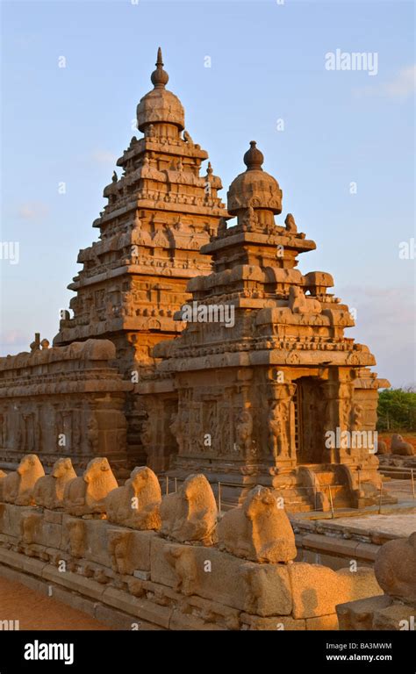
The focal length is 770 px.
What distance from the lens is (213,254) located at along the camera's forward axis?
19438 mm

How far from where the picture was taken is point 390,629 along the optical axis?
5.95m

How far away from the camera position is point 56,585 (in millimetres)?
11258

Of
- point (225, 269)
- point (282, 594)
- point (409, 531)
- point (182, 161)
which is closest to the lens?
point (282, 594)

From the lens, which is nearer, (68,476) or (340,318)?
(68,476)

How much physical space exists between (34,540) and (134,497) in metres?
3.17

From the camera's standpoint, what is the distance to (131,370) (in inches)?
893

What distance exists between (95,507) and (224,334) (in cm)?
657

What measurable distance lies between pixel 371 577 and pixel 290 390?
7.82 meters

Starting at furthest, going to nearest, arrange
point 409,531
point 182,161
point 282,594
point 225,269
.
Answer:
point 182,161 → point 225,269 → point 409,531 → point 282,594

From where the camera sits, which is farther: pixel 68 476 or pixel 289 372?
pixel 289 372

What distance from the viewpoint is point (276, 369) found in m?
15.6

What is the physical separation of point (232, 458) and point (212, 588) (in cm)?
787

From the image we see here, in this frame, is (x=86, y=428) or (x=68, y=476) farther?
(x=86, y=428)

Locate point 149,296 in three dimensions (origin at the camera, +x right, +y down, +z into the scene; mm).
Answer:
(-1861, -1301, 24391)

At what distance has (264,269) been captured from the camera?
17719mm

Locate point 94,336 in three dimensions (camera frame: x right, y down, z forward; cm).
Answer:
(-365, -1, 2459)

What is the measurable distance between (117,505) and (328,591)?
12.6 feet

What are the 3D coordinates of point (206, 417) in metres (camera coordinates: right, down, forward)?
(-0.03, 1.80, 17.12)

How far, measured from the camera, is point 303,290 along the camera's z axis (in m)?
19.7

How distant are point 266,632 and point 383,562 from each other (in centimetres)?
157

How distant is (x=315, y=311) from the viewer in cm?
1667

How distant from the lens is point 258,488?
803 centimetres
